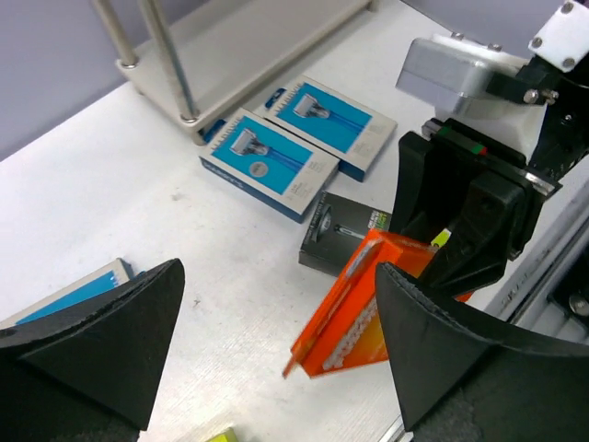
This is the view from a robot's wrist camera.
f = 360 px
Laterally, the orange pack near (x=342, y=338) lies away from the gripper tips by 0.035 meters to the right.
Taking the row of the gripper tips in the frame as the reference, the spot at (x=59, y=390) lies below it.
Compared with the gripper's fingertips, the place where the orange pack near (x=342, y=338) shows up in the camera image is lower.
